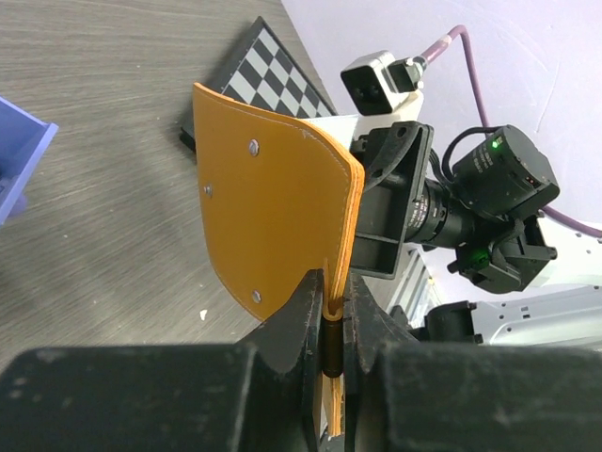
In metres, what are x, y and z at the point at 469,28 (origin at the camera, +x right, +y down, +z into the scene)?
(0.287, -0.335, 0.663)

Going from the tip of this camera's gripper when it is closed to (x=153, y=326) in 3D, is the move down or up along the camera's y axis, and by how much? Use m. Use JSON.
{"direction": "down", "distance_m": 0.063}

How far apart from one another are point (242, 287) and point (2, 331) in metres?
0.171

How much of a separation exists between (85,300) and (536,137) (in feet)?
2.321

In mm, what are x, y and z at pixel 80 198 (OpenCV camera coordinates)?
(-172, -22, 333)

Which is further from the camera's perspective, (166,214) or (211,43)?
(211,43)

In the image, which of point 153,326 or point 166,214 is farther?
point 166,214

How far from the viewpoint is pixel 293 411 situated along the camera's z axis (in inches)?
2.46

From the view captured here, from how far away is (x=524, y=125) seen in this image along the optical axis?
0.677 m

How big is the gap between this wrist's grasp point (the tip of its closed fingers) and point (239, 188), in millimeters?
64

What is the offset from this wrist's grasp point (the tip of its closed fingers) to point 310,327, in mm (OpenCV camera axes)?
(-8, 4, -57)

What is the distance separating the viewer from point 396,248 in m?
0.256

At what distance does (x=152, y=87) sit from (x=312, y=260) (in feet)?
1.184

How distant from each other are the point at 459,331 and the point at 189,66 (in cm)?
47.6

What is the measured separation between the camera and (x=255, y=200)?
17.8cm

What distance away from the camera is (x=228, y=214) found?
198 mm

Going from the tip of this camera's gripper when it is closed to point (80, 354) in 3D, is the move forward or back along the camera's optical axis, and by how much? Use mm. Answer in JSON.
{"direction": "back", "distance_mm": 114}

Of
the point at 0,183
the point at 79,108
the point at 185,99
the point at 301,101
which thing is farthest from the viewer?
the point at 301,101

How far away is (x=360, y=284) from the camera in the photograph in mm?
122

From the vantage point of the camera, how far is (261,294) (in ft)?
0.609

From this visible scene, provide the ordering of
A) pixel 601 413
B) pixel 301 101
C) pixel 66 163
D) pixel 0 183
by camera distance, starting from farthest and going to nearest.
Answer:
1. pixel 301 101
2. pixel 66 163
3. pixel 0 183
4. pixel 601 413

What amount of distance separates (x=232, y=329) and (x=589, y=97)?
2.169 ft

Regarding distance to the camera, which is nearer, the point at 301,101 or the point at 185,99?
the point at 185,99

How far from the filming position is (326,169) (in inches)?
5.35

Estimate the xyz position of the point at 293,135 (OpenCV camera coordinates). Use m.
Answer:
(-0.003, -0.033, 0.151)

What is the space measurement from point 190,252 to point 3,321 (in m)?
0.157

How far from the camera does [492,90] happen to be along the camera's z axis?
26.72 inches
